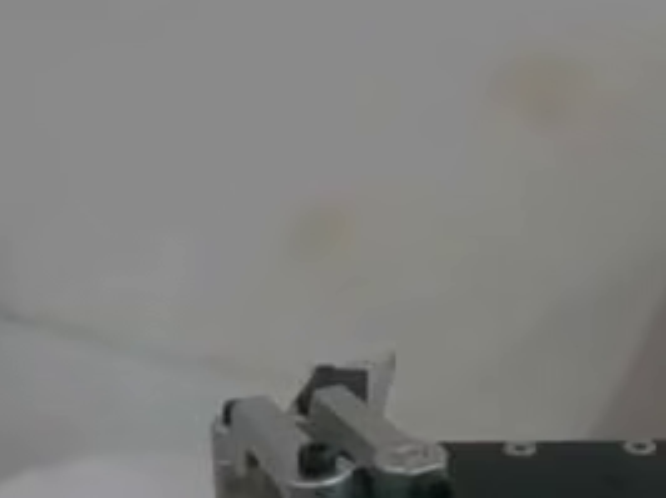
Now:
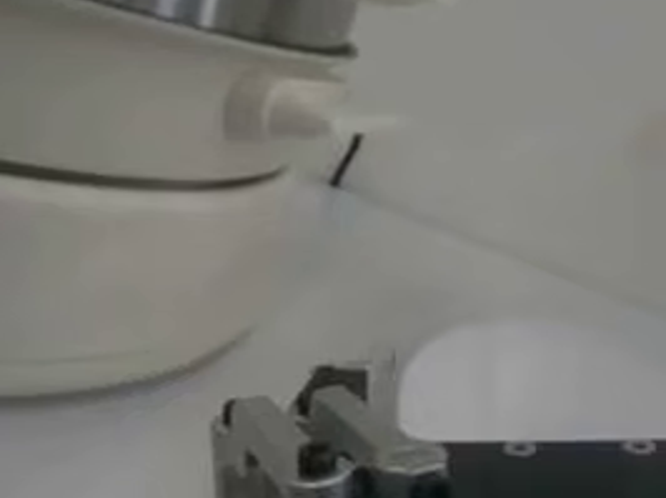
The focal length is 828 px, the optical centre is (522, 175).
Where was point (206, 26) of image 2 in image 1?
out of view
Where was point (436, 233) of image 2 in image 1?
[73, 348]
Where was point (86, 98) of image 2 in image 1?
out of view
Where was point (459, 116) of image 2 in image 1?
[97, 223]
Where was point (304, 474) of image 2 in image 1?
on the gripper
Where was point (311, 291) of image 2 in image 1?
out of view
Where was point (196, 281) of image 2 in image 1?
out of view
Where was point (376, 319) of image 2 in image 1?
out of view
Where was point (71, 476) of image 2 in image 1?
out of view
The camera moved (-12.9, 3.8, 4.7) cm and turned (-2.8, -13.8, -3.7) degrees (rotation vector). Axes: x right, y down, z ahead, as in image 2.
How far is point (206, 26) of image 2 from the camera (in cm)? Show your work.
Same point in image 1: out of view, so can't triangulate
Estimated depth ~ 27.9 cm
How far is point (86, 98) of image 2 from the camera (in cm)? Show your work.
Same point in image 1: out of view, so can't triangulate
Estimated depth ~ 26.4 cm
